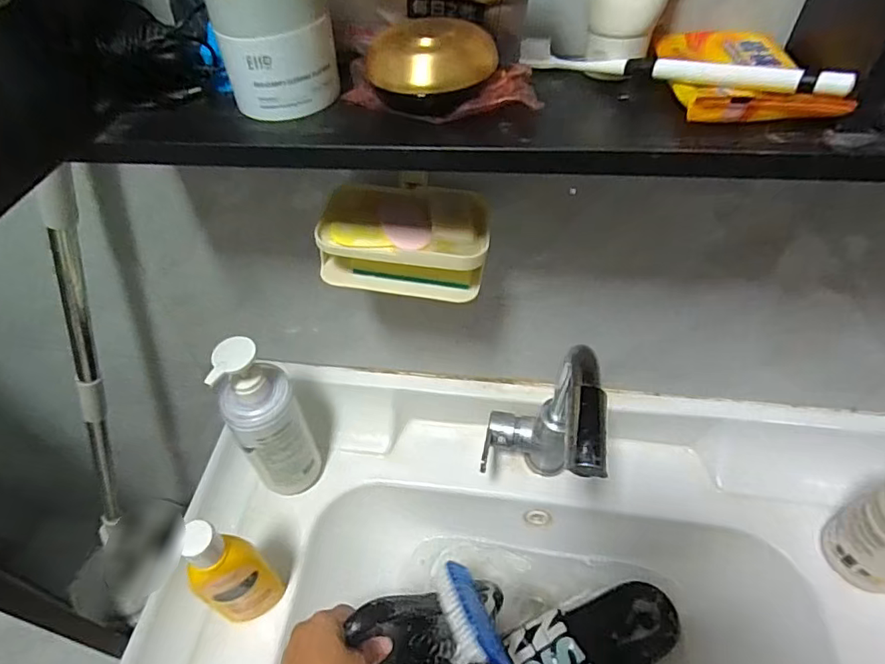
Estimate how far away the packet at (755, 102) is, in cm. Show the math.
Opposite edges: (671, 92), (851, 93)
Physical span ≈ 10.3 cm
Span in pixels = √((851 − 671)² + (93 − 92)²) = 180 px
Focal length ≈ 520 px
Depth = focal length × physical span ÷ span in pixels = 520 × 10.3 ÷ 180 = 29.8 cm
